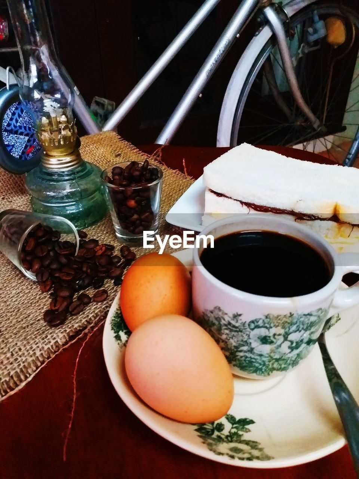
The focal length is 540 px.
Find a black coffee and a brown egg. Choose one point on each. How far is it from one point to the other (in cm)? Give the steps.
Black coffee: at (266, 264), depth ≈ 28.0 cm
Brown egg: at (179, 370), depth ≈ 24.4 cm
Difference across the image ≈ 6.5 cm
Depth difference = 28.0 - 24.4 = 3.6 cm
Distance = sqrt(difference across the image^2 + depth difference^2) = sqrt(6.5^2 + 3.6^2) = 7.4 cm
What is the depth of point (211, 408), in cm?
24.5
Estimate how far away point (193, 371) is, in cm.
24.5
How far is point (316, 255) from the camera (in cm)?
27.7
